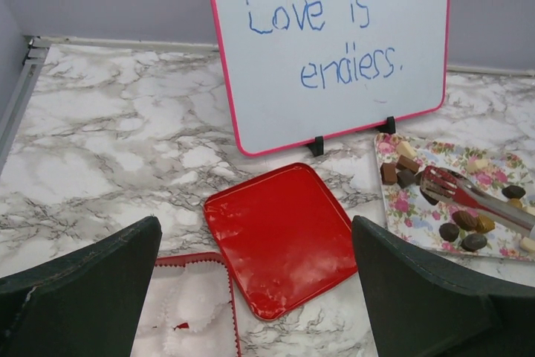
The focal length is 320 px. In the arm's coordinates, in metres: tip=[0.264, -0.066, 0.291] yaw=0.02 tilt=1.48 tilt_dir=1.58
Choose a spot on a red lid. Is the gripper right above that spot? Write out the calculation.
Red lid: pixel (279, 234)
Spot straight below the gripper: (222, 329)
Offset right in the picture: about 0.070 m
Offset up in the picture: about 0.125 m
Picture right, in the arm's axes = (cos(yaw), sin(yaw)) = (cos(0.02), sin(0.02)) = (1.000, 0.020)
Picture up, in the arm's axes = (-sin(yaw), cos(yaw)) = (-0.020, 1.000)
Move = offset right * picture right + offset up * picture up = 0.070 * (1.000, 0.020) + 0.125 * (-0.020, 1.000) = (0.068, 0.126) m
New position = tip + move = (0.264, -0.066) + (0.068, 0.126) = (0.332, 0.060) m
Distance to move = sqrt(0.068^2 + 0.126^2) = 0.143 m
Lined up (within 0.02 m)? 0.143 >= 0.02, so no
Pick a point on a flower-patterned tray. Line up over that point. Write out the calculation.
Flower-patterned tray: pixel (413, 212)
Spot straight below the gripper: (222, 329)
Offset right in the picture: about 0.285 m
Offset up in the picture: about 0.178 m
Picture right, in the arm's axes = (cos(yaw), sin(yaw)) = (cos(0.02), sin(0.02)) = (1.000, 0.020)
Picture up, in the arm's axes = (-sin(yaw), cos(yaw)) = (-0.020, 1.000)
Move = offset right * picture right + offset up * picture up = 0.285 * (1.000, 0.020) + 0.178 * (-0.020, 1.000) = (0.281, 0.184) m
New position = tip + move = (0.264, -0.066) + (0.281, 0.184) = (0.545, 0.118) m
Distance to move = sqrt(0.281^2 + 0.184^2) = 0.336 m
Lined up to begin with (within 0.02 m)? 0.336 >= 0.02, so no
